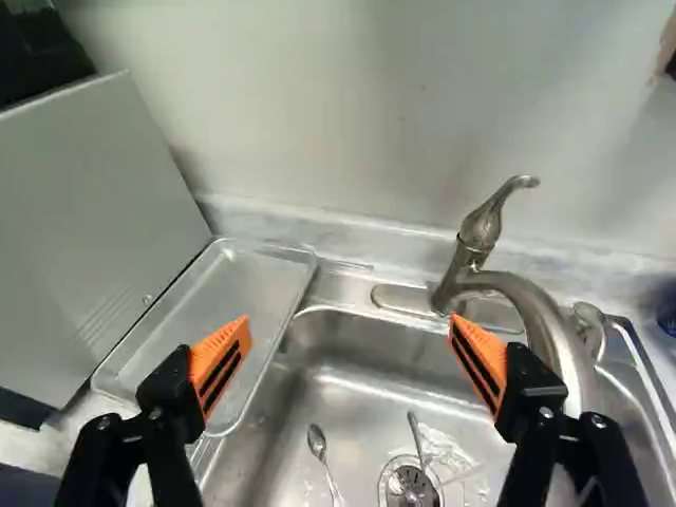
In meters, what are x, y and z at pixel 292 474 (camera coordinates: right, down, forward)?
(-0.099, 0.379, 0.446)

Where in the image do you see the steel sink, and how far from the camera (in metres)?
[359,393], 0.527 metres

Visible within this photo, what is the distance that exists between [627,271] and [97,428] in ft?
2.058

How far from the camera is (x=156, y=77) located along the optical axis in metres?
0.376

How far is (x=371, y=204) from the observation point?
17.73 inches

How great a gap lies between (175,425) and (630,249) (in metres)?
0.608

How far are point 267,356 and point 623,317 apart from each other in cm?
59.5

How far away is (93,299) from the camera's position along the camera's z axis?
0.327m

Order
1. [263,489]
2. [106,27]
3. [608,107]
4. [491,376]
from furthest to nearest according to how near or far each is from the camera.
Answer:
[263,489] → [106,27] → [608,107] → [491,376]

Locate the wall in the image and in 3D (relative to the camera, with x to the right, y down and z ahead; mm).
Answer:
(318, 115), at (-42, -216, 365)

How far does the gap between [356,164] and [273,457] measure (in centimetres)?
52.7

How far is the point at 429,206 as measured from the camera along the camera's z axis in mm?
426

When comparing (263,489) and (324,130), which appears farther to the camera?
(263,489)

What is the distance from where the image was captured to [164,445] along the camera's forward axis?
0.299ft

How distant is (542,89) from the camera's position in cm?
28.3

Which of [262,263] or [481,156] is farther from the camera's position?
[262,263]

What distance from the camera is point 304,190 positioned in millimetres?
463

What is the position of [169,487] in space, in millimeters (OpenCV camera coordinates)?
(-58, 73, 79)

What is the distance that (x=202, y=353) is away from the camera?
13.3 cm
